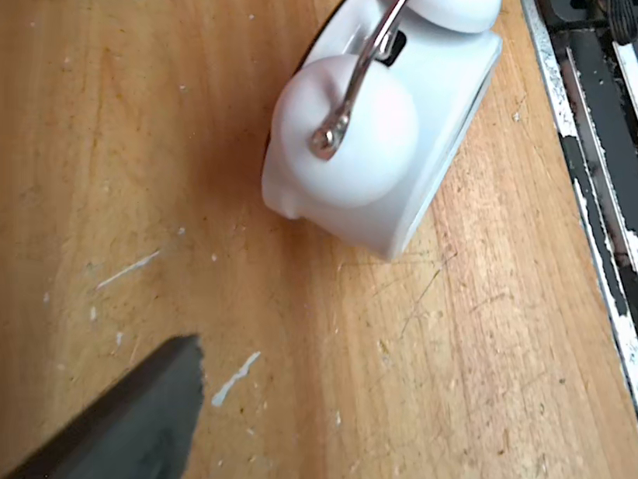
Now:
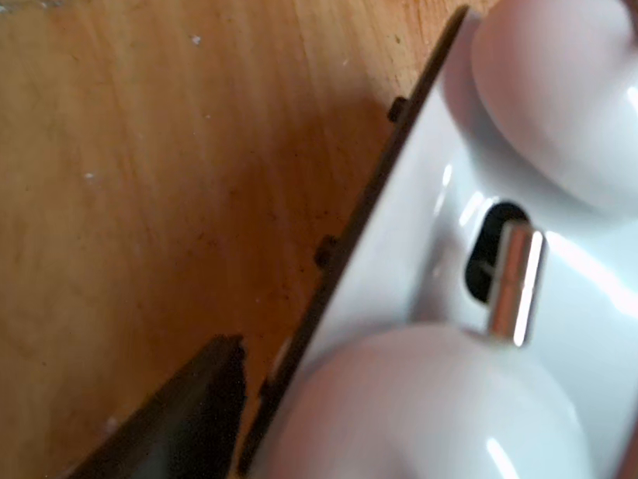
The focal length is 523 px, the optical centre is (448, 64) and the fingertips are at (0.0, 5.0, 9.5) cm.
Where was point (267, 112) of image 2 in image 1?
[290, 62]
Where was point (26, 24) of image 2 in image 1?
[155, 0]
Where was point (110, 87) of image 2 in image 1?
[199, 39]
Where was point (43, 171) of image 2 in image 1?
[157, 81]
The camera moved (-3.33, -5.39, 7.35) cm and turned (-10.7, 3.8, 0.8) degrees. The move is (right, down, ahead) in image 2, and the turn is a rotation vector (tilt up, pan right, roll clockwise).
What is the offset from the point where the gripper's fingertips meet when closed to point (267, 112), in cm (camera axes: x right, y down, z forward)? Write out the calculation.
Same point in image 1: (290, 62)
Lens distortion: small
Corrected for the turn = (290, 62) rotated by (10.7, -3.8, -0.8) degrees = (247, -36)
Shift in y = -36 - 112 = -148 px
Pixels from centre = -36 - 64 = -100 px
Depth = (focal length * move down - pixels from centre * move ahead) / shift = (523 * (-5.39) - (-100) * 7.35) / (-148) = (-2818.97 - (-735)) / (-148) = -2083.97 / (-148) = 14.1 cm
Right of the camera = (x - centre x) * depth / focal length = (267 - 448) * 14.1 / 523 = -4.9 cm
Down from the camera = (y - centre y) * depth / focal length = (112 - 64) * 14.1 / 523 = 1.3 cm
From the fingertips = (right, down, depth) - fingertips = (-4.9, 1.3, 14.1) - (0.0, 5.0, 9.5) = (-4.9, -3.7, 4.6) cm
If I closed now, would that point be between the fingertips? no
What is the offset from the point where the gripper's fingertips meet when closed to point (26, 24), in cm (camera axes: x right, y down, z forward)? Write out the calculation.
Same point in image 1: (155, 0)
Lens distortion: small
Corrected for the turn = (155, 0) rotated by (10.7, -3.8, -0.8) degrees = (92, -103)
Shift in y = -103 - 24 = -127 px
Pixels from centre = -103 - 64 = -167 px
Depth = (focal length * move down - pixels from centre * move ahead) / shift = (523 * (-5.39) - (-167) * 7.35) / (-127) = (-2818.97 - (-1227.45)) / (-127) = -1591.52 / (-127) = 12.5 cm
Right of the camera = (x - centre x) * depth / focal length = (26 - 448) * 12.5 / 523 = -10.1 cm
Down from the camera = (y - centre y) * depth / focal length = (24 - 64) * 12.5 / 523 = -1.0 cm
From the fingertips = (right, down, depth) - fingertips = (-10.1, -1.0, 12.5) - (0.0, 5.0, 9.5) = (-10.1, -6.0, 3.0) cm
If I closed now, would that point be between the fingertips? no
